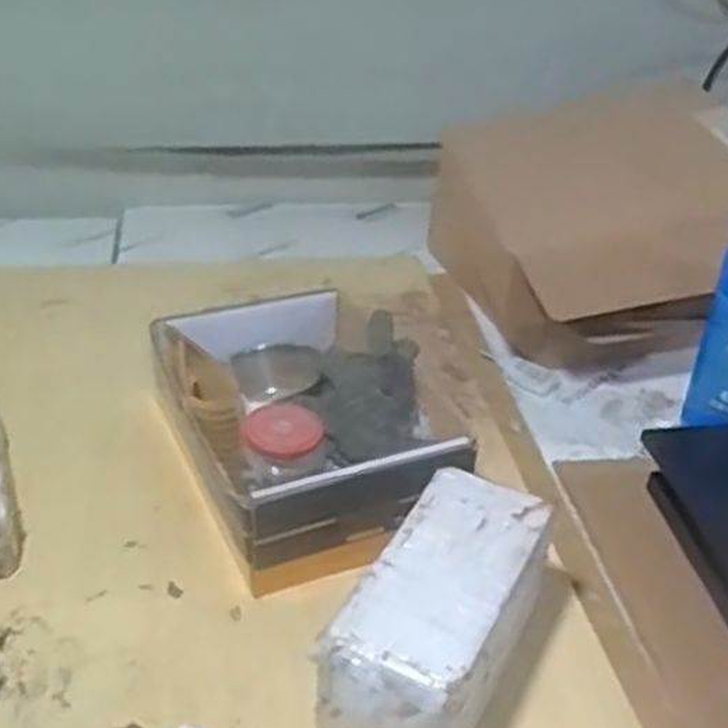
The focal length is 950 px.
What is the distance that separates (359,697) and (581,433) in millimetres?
511

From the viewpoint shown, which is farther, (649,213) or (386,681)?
(649,213)

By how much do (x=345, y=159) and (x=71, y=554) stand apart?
84.3cm

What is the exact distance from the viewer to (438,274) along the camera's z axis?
1327 mm

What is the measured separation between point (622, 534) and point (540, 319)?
27.5cm

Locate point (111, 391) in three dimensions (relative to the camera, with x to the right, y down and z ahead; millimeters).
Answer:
(-280, 31, 1043)

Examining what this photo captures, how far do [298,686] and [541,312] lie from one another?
19.79 inches

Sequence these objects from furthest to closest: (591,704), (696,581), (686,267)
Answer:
(686,267) > (696,581) > (591,704)

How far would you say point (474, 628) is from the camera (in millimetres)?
634

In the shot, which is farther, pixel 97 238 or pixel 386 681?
pixel 97 238

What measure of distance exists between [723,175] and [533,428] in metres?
0.367

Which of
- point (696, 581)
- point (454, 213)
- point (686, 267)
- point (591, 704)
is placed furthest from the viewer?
point (454, 213)

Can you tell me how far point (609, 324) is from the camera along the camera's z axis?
101.8 centimetres

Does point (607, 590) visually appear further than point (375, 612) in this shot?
Yes

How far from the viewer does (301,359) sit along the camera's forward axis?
975 millimetres

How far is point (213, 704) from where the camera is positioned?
0.697m

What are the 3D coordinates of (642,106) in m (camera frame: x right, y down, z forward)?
(0.343, -0.317, 1.189)

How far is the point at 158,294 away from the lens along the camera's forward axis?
3.964ft

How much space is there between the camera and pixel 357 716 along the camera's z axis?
614 mm

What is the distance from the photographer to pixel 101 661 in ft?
2.366

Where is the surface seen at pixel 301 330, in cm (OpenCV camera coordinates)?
(-6.9, -3.7, 104.0)

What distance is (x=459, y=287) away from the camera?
1.307 meters

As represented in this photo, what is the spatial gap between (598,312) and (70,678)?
629 millimetres
